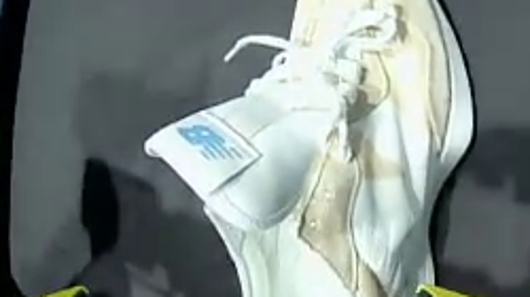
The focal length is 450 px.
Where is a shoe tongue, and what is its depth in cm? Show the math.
Location: (246, 153)
Edges: (210, 109), (300, 193)
Apparent size = √((300 − 210)² + (193 − 109)²) = 123 px
True size ≈ 5.3 cm
Distance = focal length × true size / apparent size = 450 × 5.3 / 123 = 19.4 cm
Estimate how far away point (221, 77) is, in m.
0.410
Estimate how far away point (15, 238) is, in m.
0.878
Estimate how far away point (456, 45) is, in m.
0.245
